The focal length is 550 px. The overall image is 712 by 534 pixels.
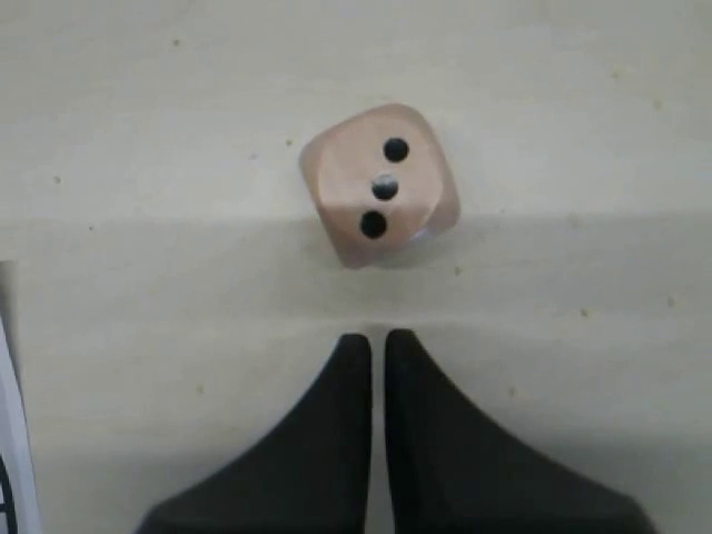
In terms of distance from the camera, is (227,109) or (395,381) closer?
(395,381)

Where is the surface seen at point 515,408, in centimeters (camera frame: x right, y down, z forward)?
(4.0, 4.1, 13.9)

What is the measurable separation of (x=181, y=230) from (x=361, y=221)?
55 mm

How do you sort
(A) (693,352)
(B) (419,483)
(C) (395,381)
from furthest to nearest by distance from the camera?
(A) (693,352), (C) (395,381), (B) (419,483)

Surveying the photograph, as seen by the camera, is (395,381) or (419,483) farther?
(395,381)

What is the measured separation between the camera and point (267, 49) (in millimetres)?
141

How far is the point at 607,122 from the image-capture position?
0.453 ft

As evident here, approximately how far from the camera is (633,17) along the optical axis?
138mm

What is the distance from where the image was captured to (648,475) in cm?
13.8

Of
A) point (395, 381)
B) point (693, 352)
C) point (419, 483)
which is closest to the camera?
point (419, 483)

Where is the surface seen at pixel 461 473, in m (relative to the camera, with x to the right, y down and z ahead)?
(0.012, 0.026, 0.063)

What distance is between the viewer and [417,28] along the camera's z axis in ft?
0.46

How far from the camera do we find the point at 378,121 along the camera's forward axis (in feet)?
0.37

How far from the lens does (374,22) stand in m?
0.14

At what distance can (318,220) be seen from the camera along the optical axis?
0.461 feet

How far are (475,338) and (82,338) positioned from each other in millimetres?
101

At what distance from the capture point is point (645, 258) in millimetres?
138

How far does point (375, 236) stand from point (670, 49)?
92mm

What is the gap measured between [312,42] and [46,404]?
11.6 cm

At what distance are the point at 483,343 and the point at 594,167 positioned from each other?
5.2cm

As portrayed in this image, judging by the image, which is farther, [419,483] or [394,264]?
[394,264]

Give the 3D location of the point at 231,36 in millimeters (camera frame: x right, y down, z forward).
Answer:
(-32, -54, 141)

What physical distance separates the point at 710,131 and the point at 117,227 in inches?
5.96
